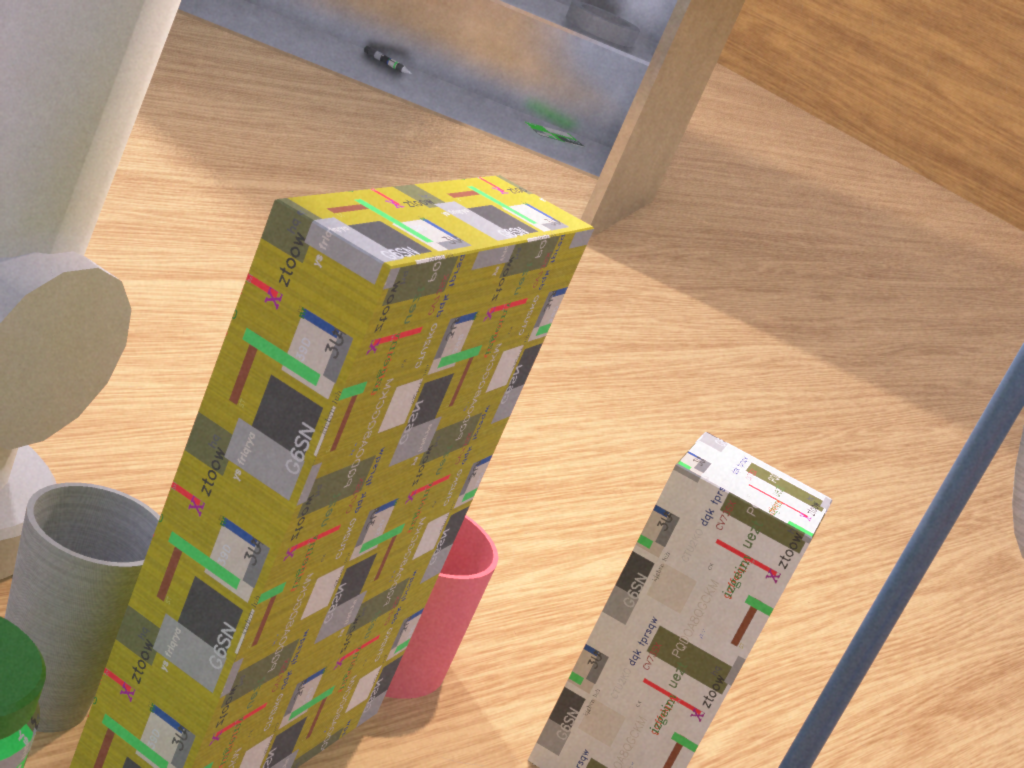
[request] How far away does the box near column 682, row 613 sit from the point where this was shot?
[reply] Roughly 79.4 cm
[request] the depth at pixel column 555, row 296?
[reply] Roughly 72.8 cm
[request] What depth does the camera see pixel column 357, row 646 at?
[reply] Roughly 74.6 cm
[request] Let me know the depth of the cup near column 76, row 587.
[reply] Roughly 67.4 cm
[request] Which is nearer in depth, pixel column 530, row 477 or pixel column 187, row 547?
[reply] Pixel column 187, row 547
[request] how about pixel column 467, row 168, is it farther than 90 cm from the camera
(yes/no)
[reply] Yes
